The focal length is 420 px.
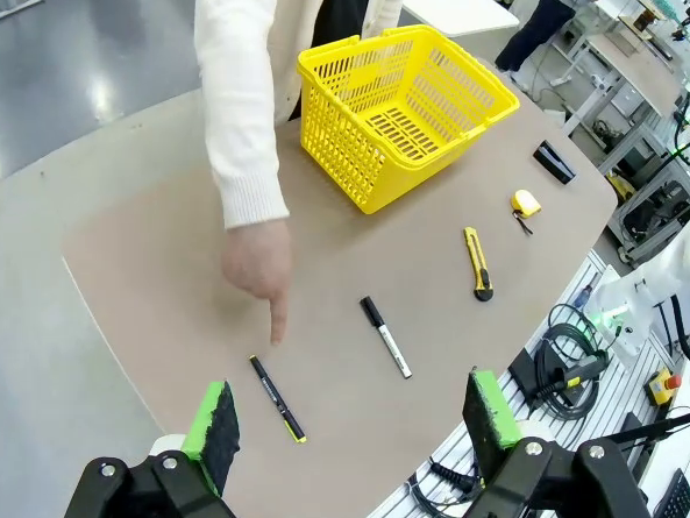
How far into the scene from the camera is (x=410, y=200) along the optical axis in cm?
75.9

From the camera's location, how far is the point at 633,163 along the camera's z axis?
2.422 m

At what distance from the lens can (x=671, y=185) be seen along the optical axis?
222.5 cm

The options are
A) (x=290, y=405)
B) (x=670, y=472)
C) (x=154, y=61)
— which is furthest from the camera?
(x=154, y=61)

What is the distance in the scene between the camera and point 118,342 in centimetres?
51.0

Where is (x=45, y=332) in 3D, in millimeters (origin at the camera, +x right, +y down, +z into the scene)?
(-1070, 266, 1225)

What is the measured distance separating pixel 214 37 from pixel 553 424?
0.941m

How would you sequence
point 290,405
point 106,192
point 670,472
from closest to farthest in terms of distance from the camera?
1. point 290,405
2. point 670,472
3. point 106,192

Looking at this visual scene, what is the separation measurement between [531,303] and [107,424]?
130.2 centimetres

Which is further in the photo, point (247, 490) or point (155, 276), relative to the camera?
point (155, 276)

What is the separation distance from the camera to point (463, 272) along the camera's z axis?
721 mm

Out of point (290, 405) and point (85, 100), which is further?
point (85, 100)

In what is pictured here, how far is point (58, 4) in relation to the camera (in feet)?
6.712

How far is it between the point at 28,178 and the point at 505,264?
1863 millimetres

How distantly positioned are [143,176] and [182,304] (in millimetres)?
1305

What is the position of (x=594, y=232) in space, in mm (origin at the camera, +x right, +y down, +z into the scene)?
(603, -63, 895)

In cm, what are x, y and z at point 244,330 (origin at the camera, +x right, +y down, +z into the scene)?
(-13.9, 9.9, 57.1)

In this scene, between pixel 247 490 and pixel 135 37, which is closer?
pixel 247 490

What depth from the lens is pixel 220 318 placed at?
56.8 cm

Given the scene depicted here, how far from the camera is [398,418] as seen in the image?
572 millimetres

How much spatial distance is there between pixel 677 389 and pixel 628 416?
0.649ft

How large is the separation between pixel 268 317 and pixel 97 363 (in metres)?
1.031

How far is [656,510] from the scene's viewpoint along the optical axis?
668mm
